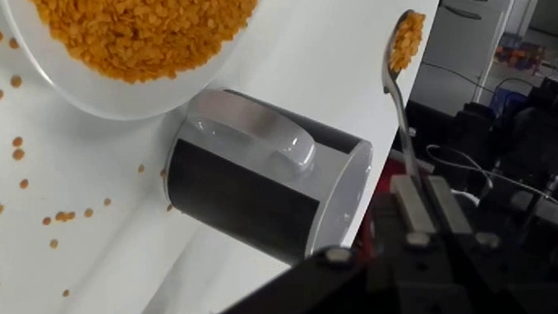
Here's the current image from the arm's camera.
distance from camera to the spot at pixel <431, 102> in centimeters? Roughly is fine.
247 cm.
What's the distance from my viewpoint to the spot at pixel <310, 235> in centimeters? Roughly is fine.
30 cm.
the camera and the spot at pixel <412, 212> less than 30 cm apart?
Yes.
